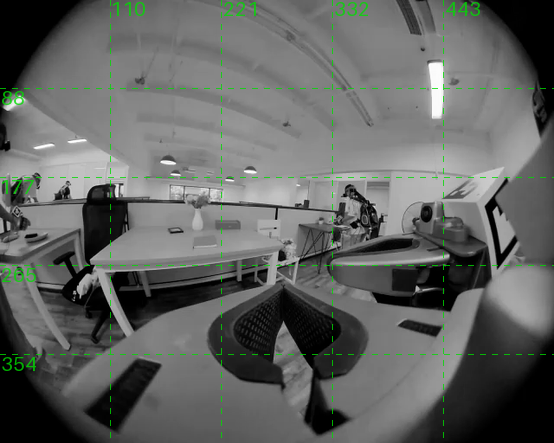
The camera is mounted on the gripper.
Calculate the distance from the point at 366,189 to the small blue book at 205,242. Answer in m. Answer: about 5.27 m
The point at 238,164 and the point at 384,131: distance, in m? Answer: about 5.99 m
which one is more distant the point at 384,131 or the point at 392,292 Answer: the point at 384,131
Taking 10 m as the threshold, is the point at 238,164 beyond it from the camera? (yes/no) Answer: no
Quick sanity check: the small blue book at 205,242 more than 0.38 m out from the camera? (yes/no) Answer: yes
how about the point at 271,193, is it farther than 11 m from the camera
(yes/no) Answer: no
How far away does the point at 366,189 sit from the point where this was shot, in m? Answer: about 4.28 m
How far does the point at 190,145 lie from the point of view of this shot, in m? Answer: about 4.11 m
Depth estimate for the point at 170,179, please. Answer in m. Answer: about 4.92 m
